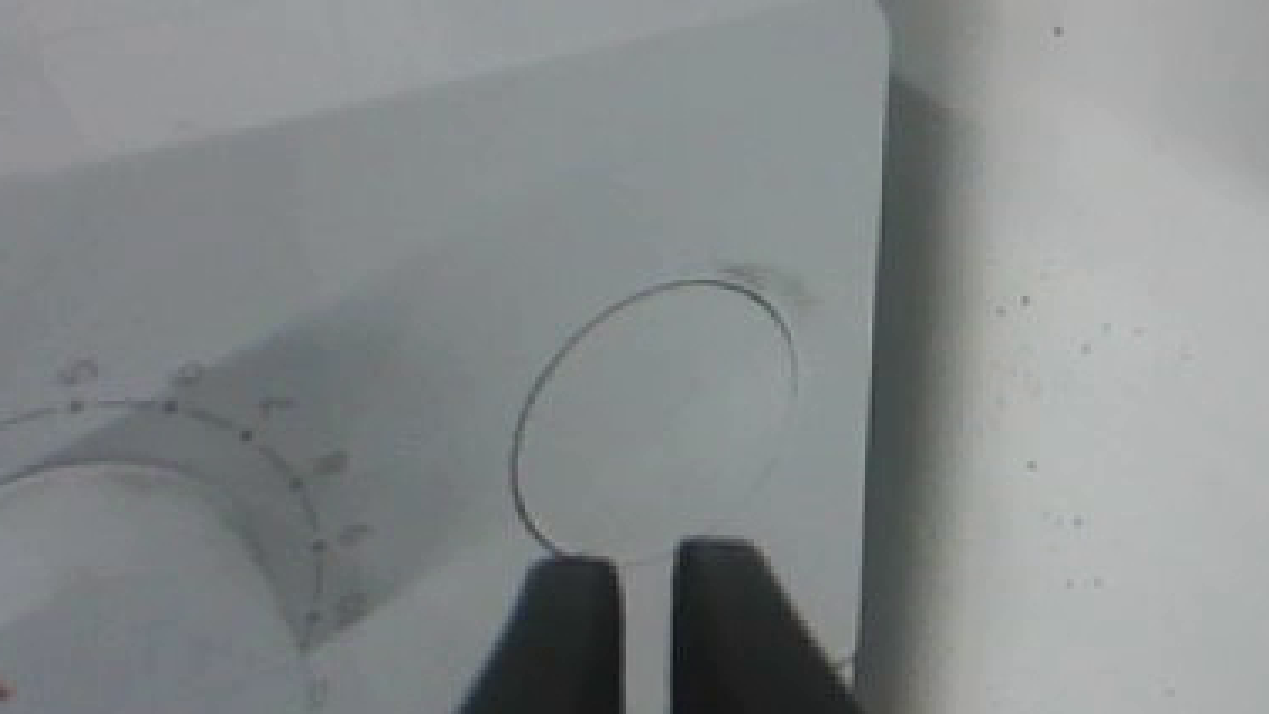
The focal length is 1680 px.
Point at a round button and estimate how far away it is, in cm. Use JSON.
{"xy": [658, 415], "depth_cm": 17.6}
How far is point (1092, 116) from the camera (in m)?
0.17
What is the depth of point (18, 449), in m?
0.15
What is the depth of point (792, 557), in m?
0.20
